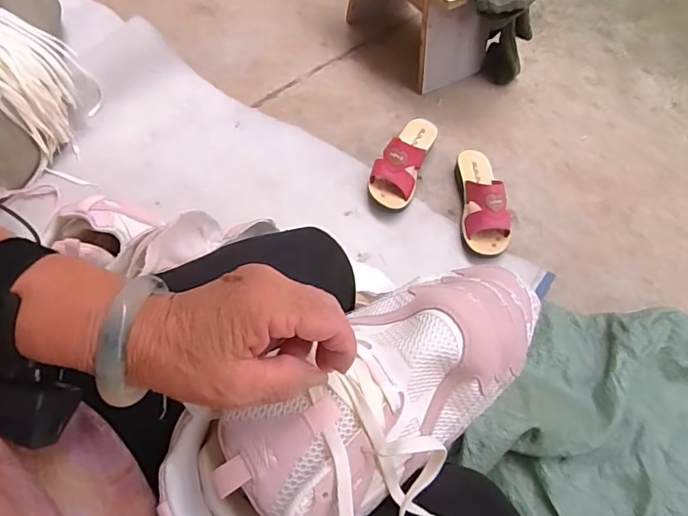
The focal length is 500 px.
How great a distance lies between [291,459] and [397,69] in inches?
38.17

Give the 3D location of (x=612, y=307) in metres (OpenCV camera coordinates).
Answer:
(0.464, 0.085, 0.859)

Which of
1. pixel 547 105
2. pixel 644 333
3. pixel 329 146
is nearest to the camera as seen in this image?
pixel 644 333

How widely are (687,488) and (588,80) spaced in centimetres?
86.4

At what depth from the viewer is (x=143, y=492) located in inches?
12.11

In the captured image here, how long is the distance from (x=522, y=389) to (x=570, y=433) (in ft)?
0.28

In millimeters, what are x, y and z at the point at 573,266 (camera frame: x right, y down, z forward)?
(413, 16, 891)

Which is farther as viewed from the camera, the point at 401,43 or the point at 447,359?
the point at 401,43

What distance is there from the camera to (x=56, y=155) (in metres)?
0.91

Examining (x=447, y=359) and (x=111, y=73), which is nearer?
(x=447, y=359)

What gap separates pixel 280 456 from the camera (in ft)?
0.95

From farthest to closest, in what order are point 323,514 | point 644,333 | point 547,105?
point 547,105 > point 644,333 > point 323,514

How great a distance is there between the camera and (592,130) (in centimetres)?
105.7

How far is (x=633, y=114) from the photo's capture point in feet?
3.59

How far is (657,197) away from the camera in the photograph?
3.145 ft

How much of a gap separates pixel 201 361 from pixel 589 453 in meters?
0.68

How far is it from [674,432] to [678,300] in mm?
241

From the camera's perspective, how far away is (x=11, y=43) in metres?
0.83

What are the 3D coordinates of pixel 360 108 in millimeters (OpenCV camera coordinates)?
(34, -315, 1040)

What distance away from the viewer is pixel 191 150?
0.95m

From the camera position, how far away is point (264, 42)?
3.752 ft

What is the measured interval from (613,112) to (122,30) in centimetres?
107.9
